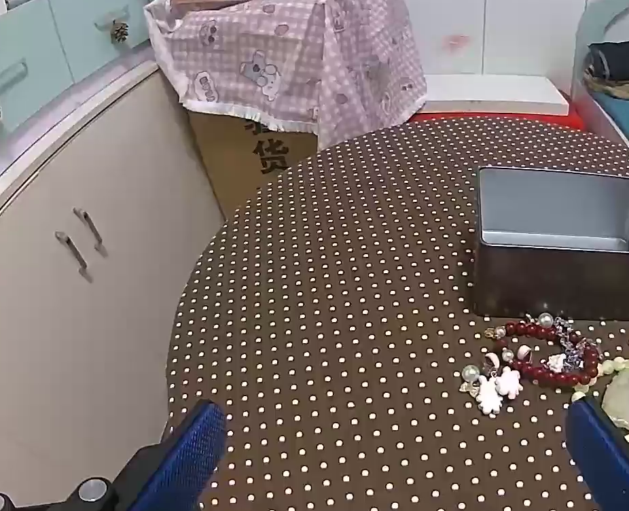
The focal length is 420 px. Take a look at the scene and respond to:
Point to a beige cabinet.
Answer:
[31,264]

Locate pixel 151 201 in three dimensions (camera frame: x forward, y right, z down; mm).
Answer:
(980, -408, -135)

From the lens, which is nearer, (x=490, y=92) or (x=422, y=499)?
(x=422, y=499)

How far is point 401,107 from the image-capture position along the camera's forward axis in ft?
4.27

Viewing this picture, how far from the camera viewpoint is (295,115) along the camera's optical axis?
0.94 m

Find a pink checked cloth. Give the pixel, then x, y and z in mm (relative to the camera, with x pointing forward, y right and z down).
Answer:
(296,40), at (842, -59, -471)

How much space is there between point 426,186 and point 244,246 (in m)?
0.19

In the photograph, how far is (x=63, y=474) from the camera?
632mm

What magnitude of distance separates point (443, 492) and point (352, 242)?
0.745 feet

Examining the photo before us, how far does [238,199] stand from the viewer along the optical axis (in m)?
1.25

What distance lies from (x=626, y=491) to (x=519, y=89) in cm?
158.5

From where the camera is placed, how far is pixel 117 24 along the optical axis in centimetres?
88.1

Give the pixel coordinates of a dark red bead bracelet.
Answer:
[560,356]

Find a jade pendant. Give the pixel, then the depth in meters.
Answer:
(625,400), 0.195 meters

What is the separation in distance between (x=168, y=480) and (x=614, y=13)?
1824 mm

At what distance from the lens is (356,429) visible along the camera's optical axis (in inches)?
9.55

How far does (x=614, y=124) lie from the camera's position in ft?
3.42

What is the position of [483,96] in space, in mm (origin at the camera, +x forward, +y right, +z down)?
(1313, 566, -569)

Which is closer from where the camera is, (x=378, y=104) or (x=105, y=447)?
(x=105, y=447)

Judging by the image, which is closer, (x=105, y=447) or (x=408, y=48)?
(x=105, y=447)

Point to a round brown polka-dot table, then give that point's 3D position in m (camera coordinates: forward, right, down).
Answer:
(364,305), at (0.315, 0.038, 0.038)

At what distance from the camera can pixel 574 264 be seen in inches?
8.97
